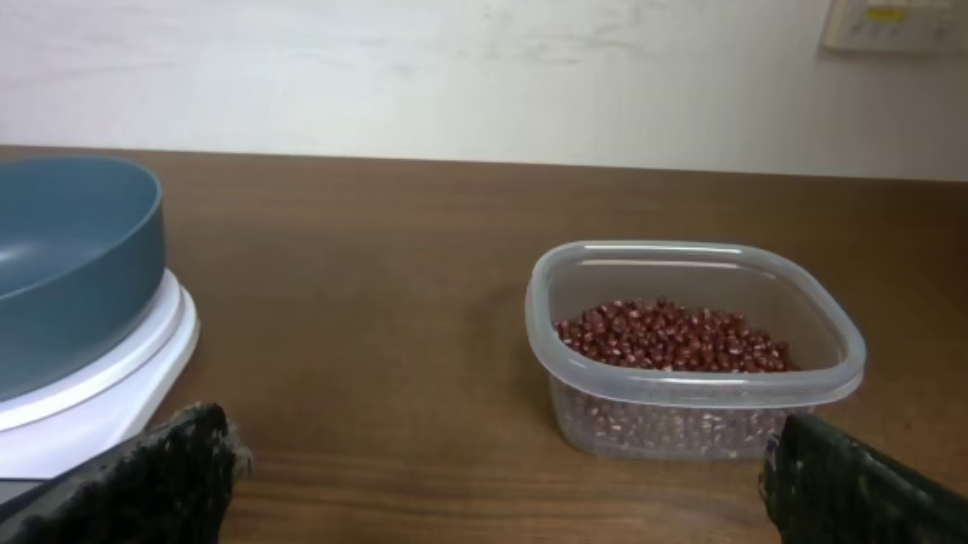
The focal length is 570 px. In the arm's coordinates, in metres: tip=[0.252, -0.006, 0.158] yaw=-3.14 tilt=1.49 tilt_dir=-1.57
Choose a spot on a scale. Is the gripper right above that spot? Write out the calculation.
Scale: pixel (30, 436)
Where the gripper would land: below the picture
Offset right in the picture ≈ -0.221 m
Offset up in the picture ≈ 0.114 m
Picture right, in the arm's axes = (cos(yaw), sin(yaw)) = (cos(-3.14), sin(-3.14)) = (-1.000, -0.002)
Picture up, in the arm's axes = (-sin(yaw), cos(yaw)) = (0.002, -1.000)
Move = offset right × picture right + offset up × picture up = -0.221 × (-1.000, -0.002) + 0.114 × (0.002, -1.000) = (0.221, -0.114) m
Target = tip + move = (0.252, -0.006) + (0.221, -0.114) = (0.473, -0.120) m
Distance to move = √(0.221² + (-0.114)²) = 0.249 m
Lined up (within 0.02 m)? 0.249 ≥ 0.02, so no
